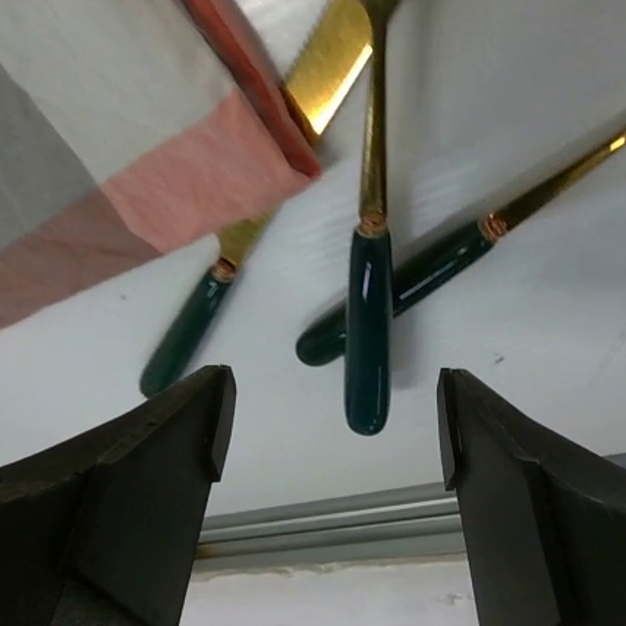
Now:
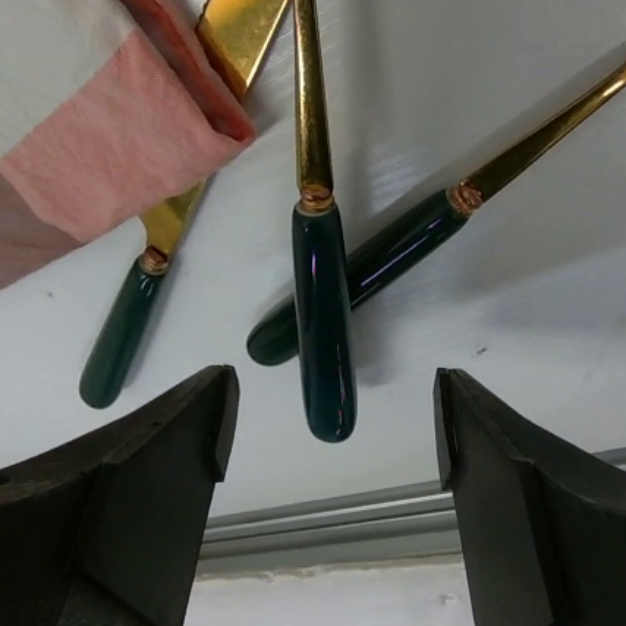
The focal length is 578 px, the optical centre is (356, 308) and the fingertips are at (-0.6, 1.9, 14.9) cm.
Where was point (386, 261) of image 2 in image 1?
[422, 278]
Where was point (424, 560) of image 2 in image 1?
[438, 558]
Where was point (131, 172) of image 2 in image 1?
[215, 197]
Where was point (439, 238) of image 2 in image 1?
[469, 260]
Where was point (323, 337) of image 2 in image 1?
[366, 342]
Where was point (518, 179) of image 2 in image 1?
[537, 214]
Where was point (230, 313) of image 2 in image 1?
[284, 317]
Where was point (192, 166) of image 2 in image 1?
[268, 195]
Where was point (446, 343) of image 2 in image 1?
[469, 351]
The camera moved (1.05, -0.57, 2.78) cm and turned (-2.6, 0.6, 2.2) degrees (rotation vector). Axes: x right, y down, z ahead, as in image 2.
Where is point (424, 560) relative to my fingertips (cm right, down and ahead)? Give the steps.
In image 1: (438, 558)
Lens distortion: small
Without the rotation = (438, 558) rotated by (2.6, -0.6, -2.2) degrees = (439, 524)
Shift in y = 524 - 560 = -36 px
Pixels from centre = 524 - 308 = 216 px
Depth = (focal length * move down - pixels from centre * move ahead) / shift = (578 * (-0.57) - 216 * 2.78) / (-36) = (-329.46 - 600.48) / (-36) = -929.94 / (-36) = 25.8 cm
Right of the camera ~ 3.1 cm
Down from the camera ~ 11.4 cm
Offset = (right, down, depth) - fingertips = (3.1, 11.4, 25.8) - (-0.6, 1.9, 14.9) = (3.7, 9.5, 10.9) cm
Between the fingers? no
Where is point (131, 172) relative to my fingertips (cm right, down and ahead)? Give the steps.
In image 1: (215, 197)
Lens distortion: small
Without the rotation = (215, 197) rotated by (2.6, -0.6, -2.2) degrees = (202, 175)
Shift in x = 202 - 131 = 71 px
Pixels from centre = 202 - 356 = -154 px
Depth = (focal length * move right - pixels from centre * move ahead) / shift = (578 * 1.05 - (-154) * 2.78) / 71 = (606.9 - (-428.12)) / 71 = 1035.02 / 71 = 14.6 cm
Right of the camera = (x - centre x) * depth / focal length = (131 - 356) * 14.6 / 578 = -5.7 cm
Down from the camera = (y - centre y) * depth / focal length = (172 - 308) * 14.6 / 578 = -3.4 cm
Offset = (right, down, depth) - fingertips = (-5.7, -3.4, 14.6) - (-0.6, 1.9, 14.9) = (-5.1, -5.3, -0.3) cm
Between the fingers? no
